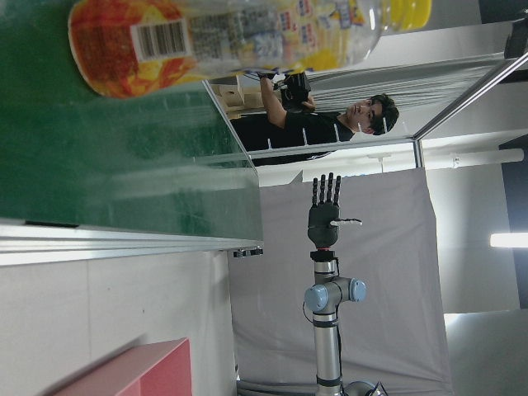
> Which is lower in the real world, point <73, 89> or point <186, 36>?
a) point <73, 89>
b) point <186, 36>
a)
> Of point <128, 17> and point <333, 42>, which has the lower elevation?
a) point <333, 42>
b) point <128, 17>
b)
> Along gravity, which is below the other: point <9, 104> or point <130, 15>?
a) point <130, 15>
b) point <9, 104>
b)
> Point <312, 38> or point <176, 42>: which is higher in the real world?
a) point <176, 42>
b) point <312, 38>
b)
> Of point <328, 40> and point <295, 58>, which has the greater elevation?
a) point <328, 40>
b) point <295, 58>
a)
